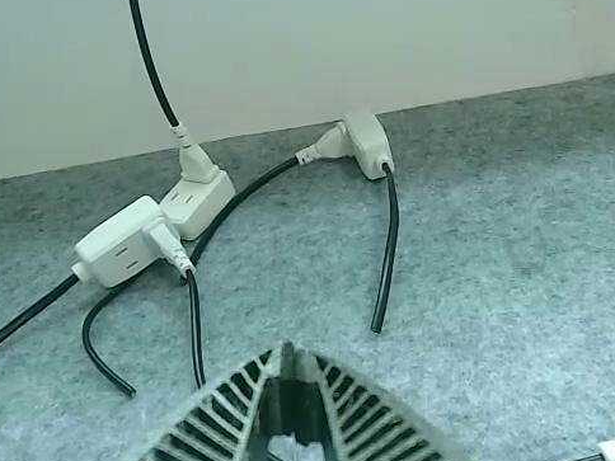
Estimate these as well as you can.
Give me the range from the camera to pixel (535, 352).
Pixel (535, 352) sits about 23.9 cm away.

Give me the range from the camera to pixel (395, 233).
Pixel (395, 233) sits about 29.9 cm away.

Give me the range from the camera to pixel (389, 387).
Pixel (389, 387) sits about 23.9 cm away.

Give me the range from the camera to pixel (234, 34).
Pixel (234, 34) sits about 40.9 cm away.

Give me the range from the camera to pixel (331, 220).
Pixel (331, 220) sits about 34.4 cm away.

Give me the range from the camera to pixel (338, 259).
Pixel (338, 259) sits about 31.3 cm away.

